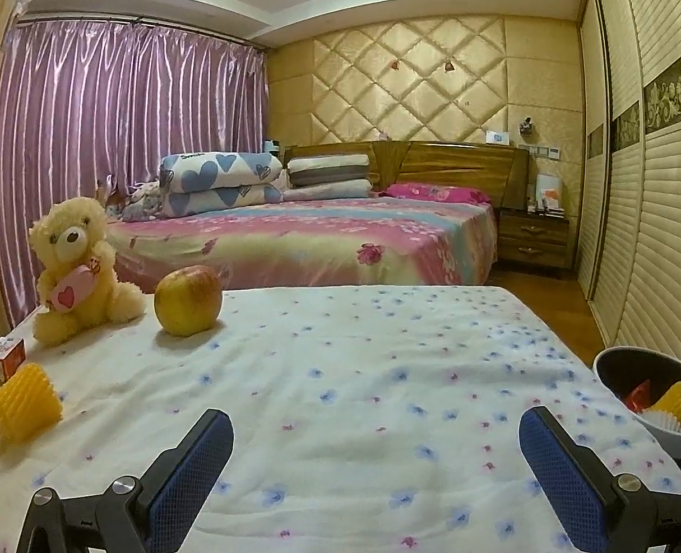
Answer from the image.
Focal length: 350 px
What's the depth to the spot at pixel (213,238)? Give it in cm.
111.4

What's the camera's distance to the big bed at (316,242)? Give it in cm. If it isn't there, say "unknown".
90.2

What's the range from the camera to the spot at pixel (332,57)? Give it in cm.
290.5

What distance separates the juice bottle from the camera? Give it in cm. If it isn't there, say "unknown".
unknown

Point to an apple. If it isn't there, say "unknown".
(189,301)

